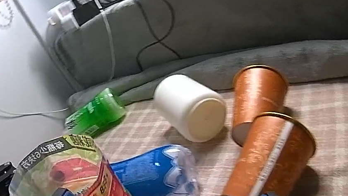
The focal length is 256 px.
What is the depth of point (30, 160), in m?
0.170
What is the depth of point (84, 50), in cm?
57.1
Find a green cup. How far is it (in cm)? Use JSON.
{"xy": [95, 110], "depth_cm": 48.1}
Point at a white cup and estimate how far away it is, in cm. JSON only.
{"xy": [191, 113], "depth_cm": 30.4}
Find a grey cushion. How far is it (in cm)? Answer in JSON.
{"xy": [286, 7], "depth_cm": 31.2}
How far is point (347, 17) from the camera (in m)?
0.272
